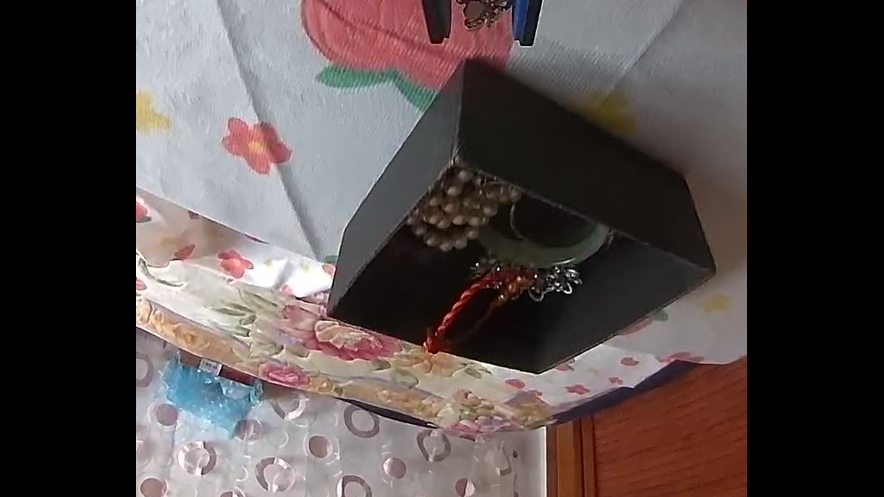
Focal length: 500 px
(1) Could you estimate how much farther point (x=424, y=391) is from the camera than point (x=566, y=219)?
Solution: 1.040m
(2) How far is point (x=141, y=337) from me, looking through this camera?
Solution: 1.716m
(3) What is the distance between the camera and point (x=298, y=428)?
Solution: 1.889m
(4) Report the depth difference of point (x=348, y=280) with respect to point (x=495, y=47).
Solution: 0.036m
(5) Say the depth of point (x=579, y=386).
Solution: 1.049m
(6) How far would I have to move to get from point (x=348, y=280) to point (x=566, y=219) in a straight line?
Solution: 0.107m
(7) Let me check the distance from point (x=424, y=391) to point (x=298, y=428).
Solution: 0.894m
